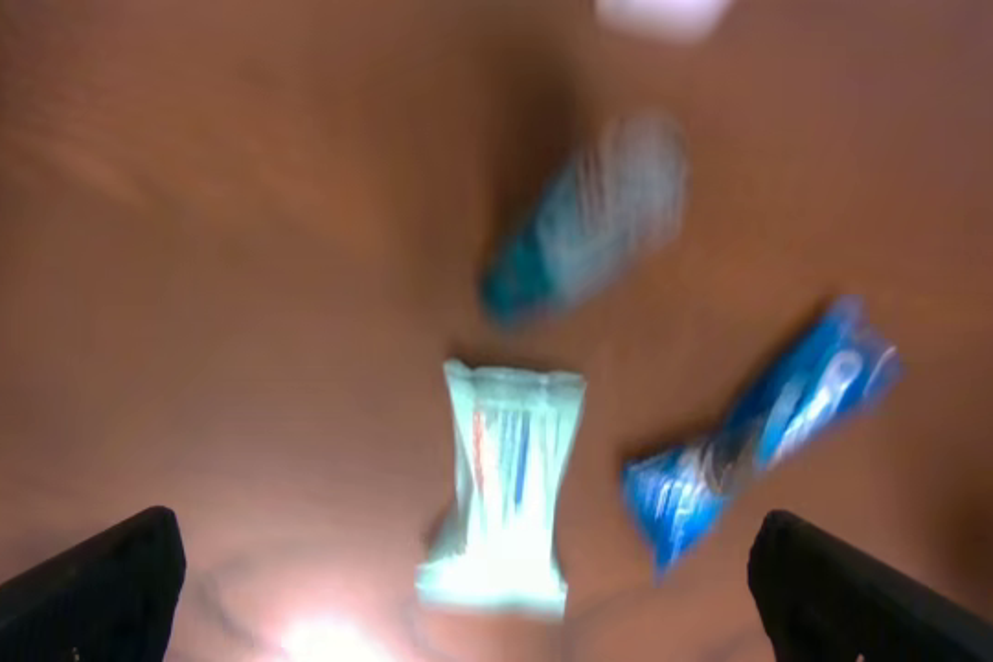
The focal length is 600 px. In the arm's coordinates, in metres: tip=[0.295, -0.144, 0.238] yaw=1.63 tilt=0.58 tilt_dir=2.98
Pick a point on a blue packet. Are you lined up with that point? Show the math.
Blue packet: at (835, 370)
Going straight down, the gripper lands at: (398, 435)
Offset right in the picture ~ 0.271 m
Offset up in the picture ~ 0.041 m
Picture right, in the arm's axes = (cos(yaw), sin(yaw)) = (cos(1.63), sin(1.63)) = (-0.059, 0.998)
Picture up, in the arm's axes = (-sin(yaw), cos(yaw)) = (-0.998, -0.059)
Move = offset right * picture right + offset up * picture up = 0.271 * (-0.059, 0.998) + 0.041 * (-0.998, -0.059) = (-0.057, 0.268) m
New position = tip + move = (0.295, -0.144) + (-0.057, 0.268) = (0.238, 0.124) m
Distance to move = sqrt((-0.057)**2 + 0.268**2) = 0.274 m
Lined up (within 0.02 m)? 0.274 >= 0.02, so no
